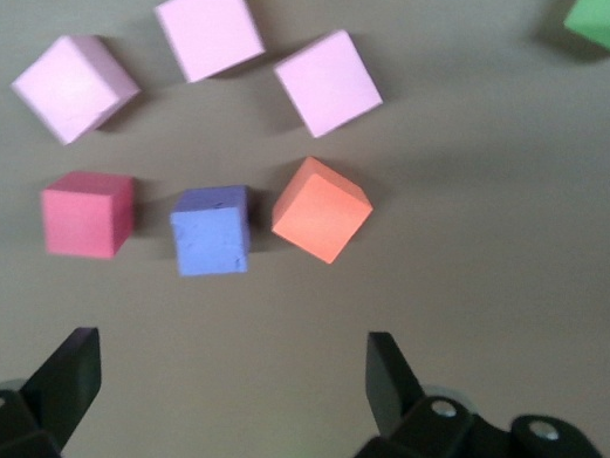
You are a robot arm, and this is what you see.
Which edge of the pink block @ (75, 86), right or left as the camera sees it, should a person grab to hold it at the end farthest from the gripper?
left
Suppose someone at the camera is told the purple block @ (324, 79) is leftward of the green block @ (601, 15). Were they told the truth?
yes
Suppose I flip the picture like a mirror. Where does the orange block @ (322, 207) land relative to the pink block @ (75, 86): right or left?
left
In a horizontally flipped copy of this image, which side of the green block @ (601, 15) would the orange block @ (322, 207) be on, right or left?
right
